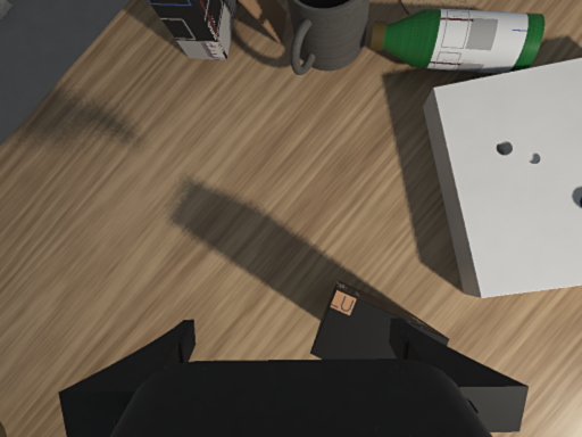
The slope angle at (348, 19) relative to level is 90°.
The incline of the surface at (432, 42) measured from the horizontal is 42°.
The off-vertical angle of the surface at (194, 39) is 0°.
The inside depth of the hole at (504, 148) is 0.7 inches.
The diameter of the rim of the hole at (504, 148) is 0.6 inches.
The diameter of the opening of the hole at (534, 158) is 0.5 inches.
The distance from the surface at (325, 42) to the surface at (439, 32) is 4.6 inches.
